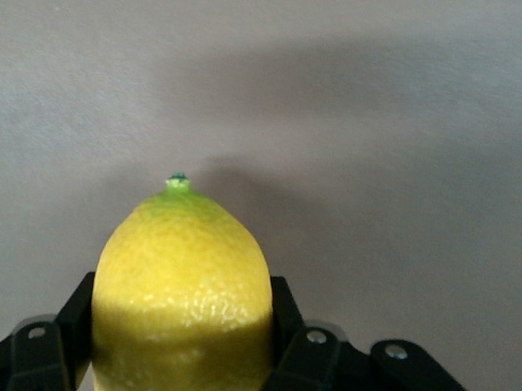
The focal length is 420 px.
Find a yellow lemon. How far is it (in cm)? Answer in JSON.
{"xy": [183, 296], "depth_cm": 11.2}
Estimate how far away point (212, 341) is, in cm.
11.1
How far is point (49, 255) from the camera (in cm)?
18.5
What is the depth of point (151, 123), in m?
0.176
